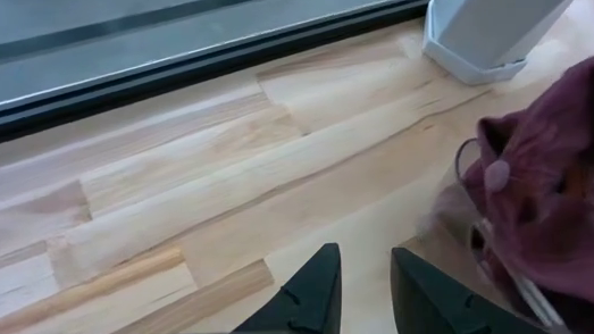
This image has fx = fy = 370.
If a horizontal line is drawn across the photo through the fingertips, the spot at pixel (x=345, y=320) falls below it.
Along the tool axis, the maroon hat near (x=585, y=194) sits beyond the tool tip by 12.6 centimeters.
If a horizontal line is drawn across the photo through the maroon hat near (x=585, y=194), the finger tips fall below it.
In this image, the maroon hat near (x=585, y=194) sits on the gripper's right.
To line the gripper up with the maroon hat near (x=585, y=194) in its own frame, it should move 14.9 centimeters right and 2.3 centimeters down.
